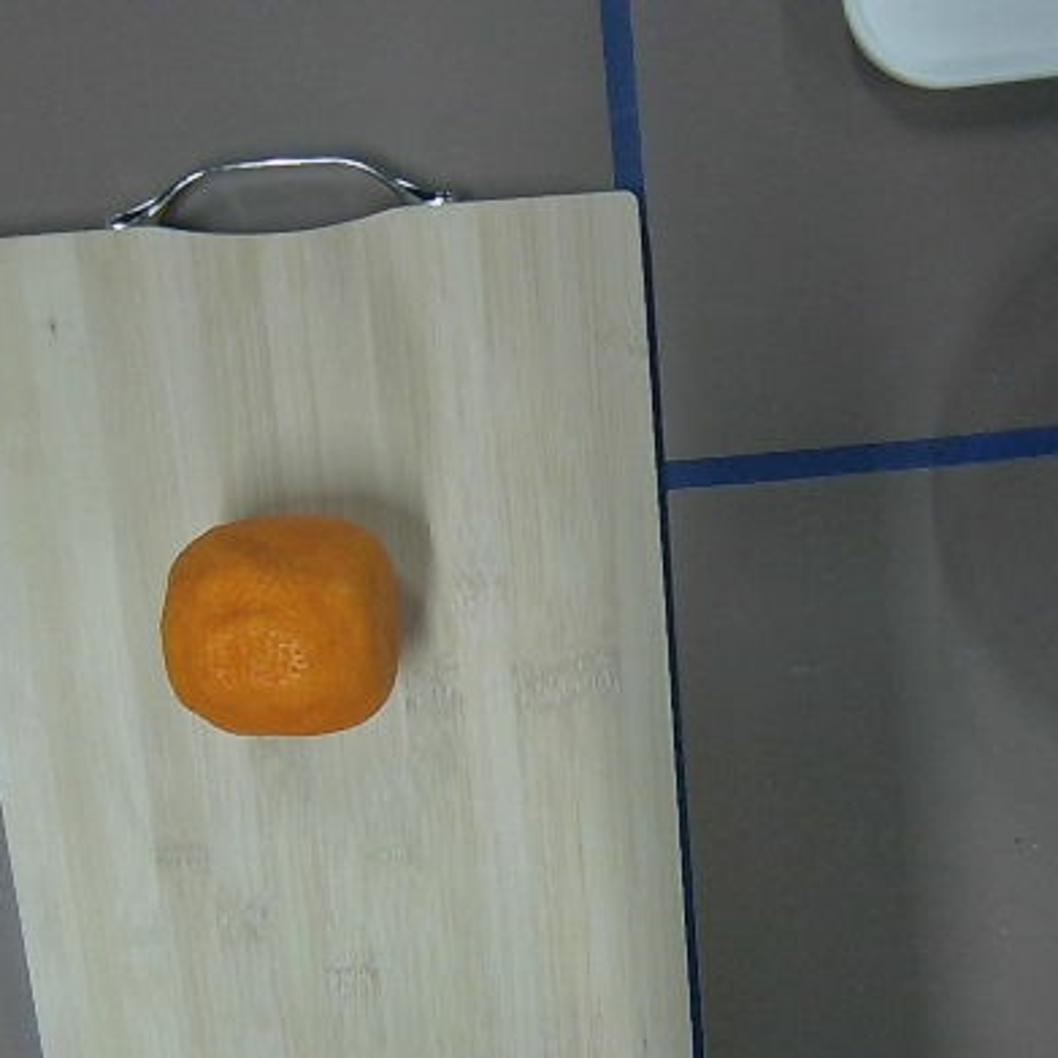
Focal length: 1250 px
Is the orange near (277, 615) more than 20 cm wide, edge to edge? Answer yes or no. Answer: no
